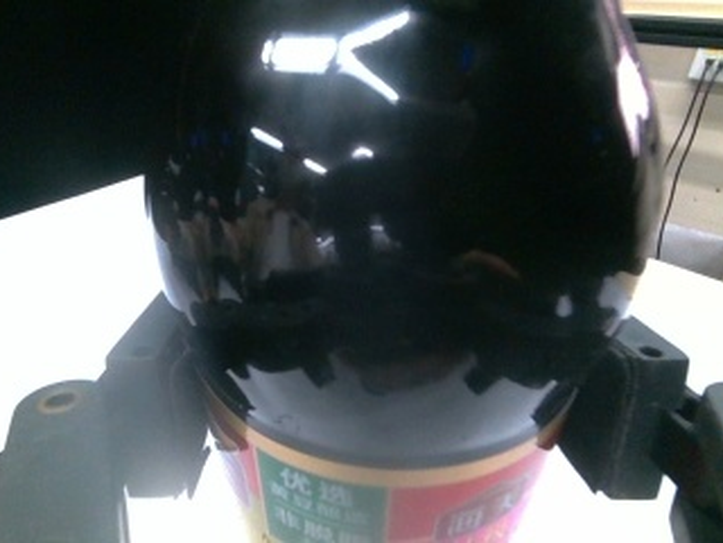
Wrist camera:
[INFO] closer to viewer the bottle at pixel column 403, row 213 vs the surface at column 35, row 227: The bottle at pixel column 403, row 213
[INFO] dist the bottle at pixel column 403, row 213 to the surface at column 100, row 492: 4.1 cm
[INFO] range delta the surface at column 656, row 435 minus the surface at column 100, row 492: 2.9 cm
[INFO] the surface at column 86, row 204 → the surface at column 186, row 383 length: 38.8 cm
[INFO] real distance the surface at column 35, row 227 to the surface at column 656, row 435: 41.8 cm
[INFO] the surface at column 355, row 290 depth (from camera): 4.8 cm
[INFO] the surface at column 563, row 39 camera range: 4.5 cm
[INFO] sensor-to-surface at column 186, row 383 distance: 7.5 cm
